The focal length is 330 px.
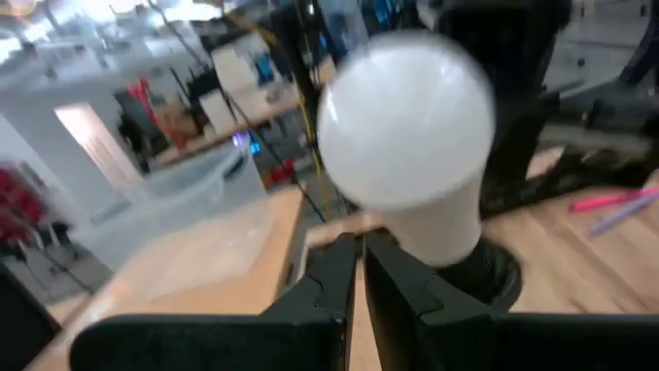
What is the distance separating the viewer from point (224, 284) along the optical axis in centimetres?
84.6

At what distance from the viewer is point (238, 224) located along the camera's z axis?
85.7cm

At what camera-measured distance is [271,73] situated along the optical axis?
2.90 meters

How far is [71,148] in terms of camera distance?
179.12 inches

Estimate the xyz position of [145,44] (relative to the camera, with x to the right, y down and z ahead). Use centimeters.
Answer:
(-251.7, -194.1, 444.2)

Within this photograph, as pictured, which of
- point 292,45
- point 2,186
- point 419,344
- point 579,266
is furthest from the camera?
point 2,186

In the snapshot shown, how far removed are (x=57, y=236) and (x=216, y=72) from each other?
395.8 cm

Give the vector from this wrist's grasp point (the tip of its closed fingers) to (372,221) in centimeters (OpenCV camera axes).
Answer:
(8.9, 6.1, 72.8)

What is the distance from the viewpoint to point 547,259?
54.7 centimetres

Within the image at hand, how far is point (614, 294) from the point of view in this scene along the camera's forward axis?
0.45 metres

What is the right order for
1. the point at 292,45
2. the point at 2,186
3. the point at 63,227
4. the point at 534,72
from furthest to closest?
1. the point at 63,227
2. the point at 2,186
3. the point at 292,45
4. the point at 534,72

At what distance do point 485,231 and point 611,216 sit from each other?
7.85 inches

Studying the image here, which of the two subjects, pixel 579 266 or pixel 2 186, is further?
pixel 2 186

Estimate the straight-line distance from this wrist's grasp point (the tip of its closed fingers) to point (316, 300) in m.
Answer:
0.05

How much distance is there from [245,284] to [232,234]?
0.13 metres

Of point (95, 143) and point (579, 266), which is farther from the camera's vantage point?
point (95, 143)

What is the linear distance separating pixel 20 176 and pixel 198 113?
3.59 meters

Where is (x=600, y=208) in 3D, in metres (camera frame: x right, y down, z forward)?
(0.476, 0.035, 0.586)

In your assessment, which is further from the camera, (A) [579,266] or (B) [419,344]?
(A) [579,266]

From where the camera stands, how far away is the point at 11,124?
14.051 feet

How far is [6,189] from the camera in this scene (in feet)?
13.83

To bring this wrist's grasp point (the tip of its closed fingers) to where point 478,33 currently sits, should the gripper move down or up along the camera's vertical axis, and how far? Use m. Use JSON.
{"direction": "up", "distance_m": 0.115}

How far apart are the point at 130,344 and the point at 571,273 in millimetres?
619

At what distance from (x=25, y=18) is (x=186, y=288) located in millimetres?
5250

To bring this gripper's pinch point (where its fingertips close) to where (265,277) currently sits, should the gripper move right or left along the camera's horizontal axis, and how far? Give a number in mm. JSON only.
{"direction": "left", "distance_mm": 174}

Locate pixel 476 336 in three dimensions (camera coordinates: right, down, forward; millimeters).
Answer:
(18, 19, 42)

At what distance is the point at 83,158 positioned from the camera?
15.176 ft
